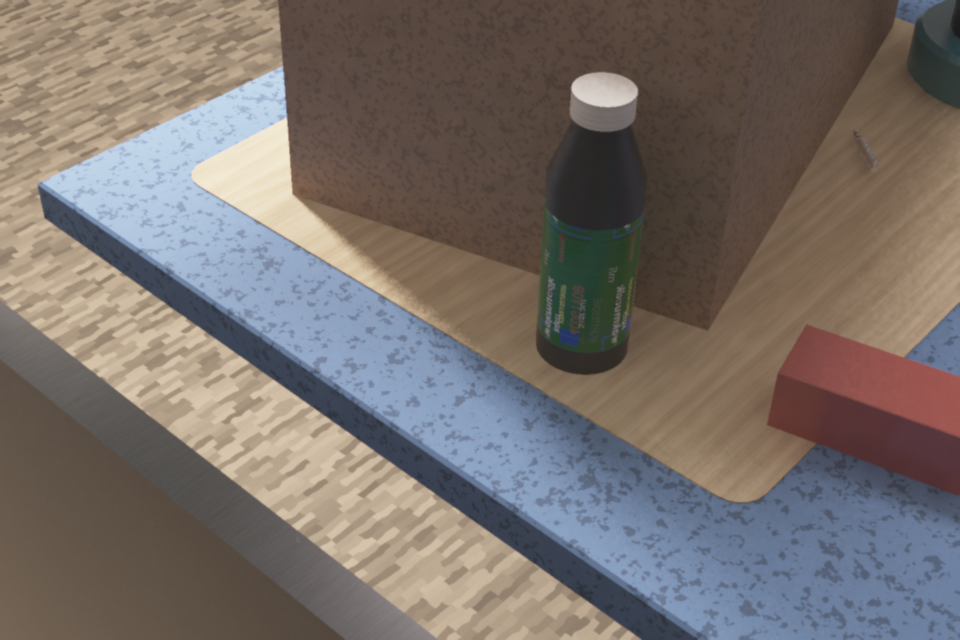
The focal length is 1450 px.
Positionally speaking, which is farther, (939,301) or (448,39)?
(939,301)

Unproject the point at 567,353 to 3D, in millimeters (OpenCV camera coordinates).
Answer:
(44, 17, 733)

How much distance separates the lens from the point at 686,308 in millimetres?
767

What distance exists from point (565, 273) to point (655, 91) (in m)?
0.098

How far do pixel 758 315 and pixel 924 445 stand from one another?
0.135 m

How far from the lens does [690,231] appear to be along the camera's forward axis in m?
0.737

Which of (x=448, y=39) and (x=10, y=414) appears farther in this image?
(x=448, y=39)

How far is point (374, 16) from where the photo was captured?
751mm

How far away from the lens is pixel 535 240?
0.789 metres

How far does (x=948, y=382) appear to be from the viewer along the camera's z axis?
0.689 m

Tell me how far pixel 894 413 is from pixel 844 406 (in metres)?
0.023

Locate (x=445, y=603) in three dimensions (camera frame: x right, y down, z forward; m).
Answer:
(-0.041, 0.336, 1.719)

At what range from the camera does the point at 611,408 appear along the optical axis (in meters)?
0.721

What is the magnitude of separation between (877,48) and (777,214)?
0.717 ft

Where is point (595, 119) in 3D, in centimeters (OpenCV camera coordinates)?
(5.2, -9.0, 65.4)

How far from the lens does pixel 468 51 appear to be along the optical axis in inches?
28.99

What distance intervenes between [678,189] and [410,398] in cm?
17.0

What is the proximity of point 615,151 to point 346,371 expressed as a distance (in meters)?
0.182

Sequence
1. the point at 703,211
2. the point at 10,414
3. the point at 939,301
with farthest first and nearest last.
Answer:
the point at 939,301 > the point at 703,211 > the point at 10,414

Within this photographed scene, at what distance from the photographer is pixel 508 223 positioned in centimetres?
79.1

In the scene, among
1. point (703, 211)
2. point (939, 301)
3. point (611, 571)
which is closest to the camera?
point (611, 571)

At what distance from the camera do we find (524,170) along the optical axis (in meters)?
0.764

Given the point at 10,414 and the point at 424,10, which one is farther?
the point at 424,10
